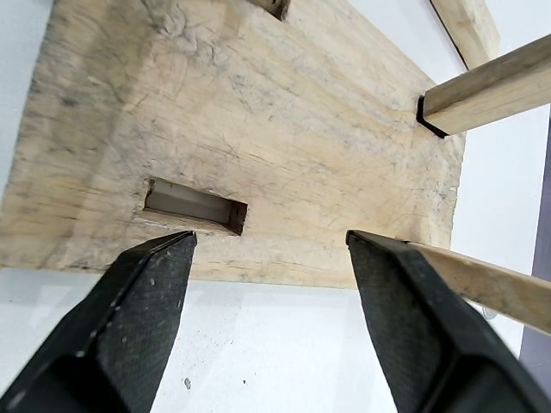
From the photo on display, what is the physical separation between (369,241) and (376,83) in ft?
0.365

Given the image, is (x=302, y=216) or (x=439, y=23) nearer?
(x=302, y=216)

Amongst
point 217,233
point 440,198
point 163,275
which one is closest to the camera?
point 163,275

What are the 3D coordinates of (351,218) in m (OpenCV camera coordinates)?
(0.045, -0.003, 0.147)

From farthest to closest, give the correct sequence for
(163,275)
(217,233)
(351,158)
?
(351,158) → (217,233) → (163,275)

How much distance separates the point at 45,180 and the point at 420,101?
0.200 metres

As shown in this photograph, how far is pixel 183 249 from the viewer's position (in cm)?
8.7

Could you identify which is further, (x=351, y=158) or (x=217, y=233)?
(x=351, y=158)

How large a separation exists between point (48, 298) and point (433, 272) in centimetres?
13.0

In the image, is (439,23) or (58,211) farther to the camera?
(439,23)

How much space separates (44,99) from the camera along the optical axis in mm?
79

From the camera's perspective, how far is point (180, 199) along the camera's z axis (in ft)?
0.361

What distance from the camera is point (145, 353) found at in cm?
6.6

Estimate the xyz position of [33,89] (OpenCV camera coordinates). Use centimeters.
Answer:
(-7.2, -4.0, 7.7)

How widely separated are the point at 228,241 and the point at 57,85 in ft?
0.250

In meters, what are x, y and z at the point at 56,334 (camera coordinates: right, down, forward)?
(-0.045, 0.023, 0.054)

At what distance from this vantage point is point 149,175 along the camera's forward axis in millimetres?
95

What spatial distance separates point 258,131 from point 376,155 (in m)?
0.078

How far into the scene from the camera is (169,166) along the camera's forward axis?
0.322 feet

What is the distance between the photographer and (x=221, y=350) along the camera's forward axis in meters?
0.133

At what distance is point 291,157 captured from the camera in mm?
124

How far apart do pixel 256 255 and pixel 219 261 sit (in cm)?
1.7

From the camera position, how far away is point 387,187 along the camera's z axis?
0.527 ft
